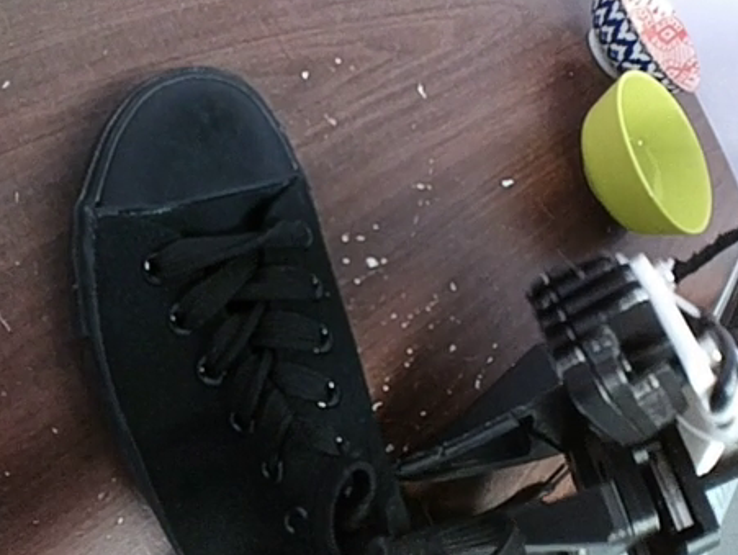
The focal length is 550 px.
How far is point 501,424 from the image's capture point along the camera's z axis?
18.7cm

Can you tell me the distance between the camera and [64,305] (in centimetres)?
16.8

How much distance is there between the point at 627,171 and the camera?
28.3 centimetres

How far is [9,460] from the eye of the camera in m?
0.146

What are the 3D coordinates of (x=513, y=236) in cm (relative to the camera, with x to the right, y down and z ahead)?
(7.6, -2.2, 28.5)

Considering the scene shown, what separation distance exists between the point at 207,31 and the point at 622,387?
0.212 m

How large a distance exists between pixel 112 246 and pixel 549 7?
0.362 m

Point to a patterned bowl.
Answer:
(645,23)

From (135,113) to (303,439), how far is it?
0.110 m

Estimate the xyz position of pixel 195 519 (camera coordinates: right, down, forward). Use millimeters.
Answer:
(-50, 69, 143)

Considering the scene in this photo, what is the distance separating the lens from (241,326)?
5.87 inches

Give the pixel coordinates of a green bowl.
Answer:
[648,154]

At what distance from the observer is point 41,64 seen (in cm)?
17.7

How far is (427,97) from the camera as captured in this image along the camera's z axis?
27.7cm

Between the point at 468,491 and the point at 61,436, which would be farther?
the point at 468,491

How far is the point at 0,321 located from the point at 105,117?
84mm

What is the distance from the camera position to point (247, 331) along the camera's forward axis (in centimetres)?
14.8

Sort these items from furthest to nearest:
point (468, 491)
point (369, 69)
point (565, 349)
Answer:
point (369, 69), point (468, 491), point (565, 349)
